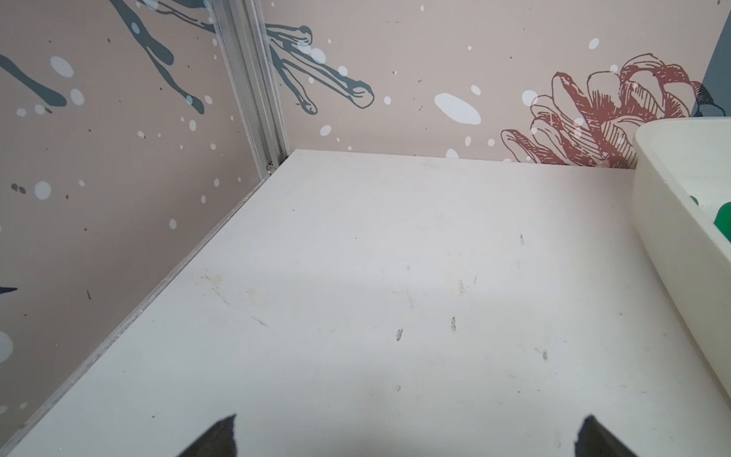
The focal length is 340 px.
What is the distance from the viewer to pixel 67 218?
30.2 cm

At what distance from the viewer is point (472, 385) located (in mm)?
204

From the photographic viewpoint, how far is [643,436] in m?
0.17

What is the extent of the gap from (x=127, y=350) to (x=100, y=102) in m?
0.20

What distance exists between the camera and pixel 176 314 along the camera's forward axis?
28.3 centimetres

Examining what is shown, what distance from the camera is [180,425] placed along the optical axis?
0.21 meters

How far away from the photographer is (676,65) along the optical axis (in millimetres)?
344

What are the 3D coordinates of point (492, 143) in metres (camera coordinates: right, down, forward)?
(0.172, -0.107, 0.448)

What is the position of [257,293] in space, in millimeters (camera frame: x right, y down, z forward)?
(-85, 49, 290)

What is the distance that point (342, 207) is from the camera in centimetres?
37.4

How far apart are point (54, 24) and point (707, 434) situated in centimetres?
49.7

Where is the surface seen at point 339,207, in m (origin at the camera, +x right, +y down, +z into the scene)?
(-0.025, -0.021, 0.375)

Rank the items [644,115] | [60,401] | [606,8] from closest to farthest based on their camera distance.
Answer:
[60,401]
[606,8]
[644,115]

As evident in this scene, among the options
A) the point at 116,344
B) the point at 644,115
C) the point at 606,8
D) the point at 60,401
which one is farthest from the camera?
the point at 644,115

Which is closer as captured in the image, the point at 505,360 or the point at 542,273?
the point at 505,360

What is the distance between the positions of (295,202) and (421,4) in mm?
255

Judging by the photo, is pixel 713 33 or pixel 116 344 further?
pixel 713 33

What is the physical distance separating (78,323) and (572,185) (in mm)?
484

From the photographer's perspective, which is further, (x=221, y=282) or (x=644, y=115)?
(x=644, y=115)

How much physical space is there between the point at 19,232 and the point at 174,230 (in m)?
0.13

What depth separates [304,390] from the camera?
21.9 centimetres

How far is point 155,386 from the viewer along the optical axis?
23.7 cm

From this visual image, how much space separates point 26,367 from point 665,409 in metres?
0.43
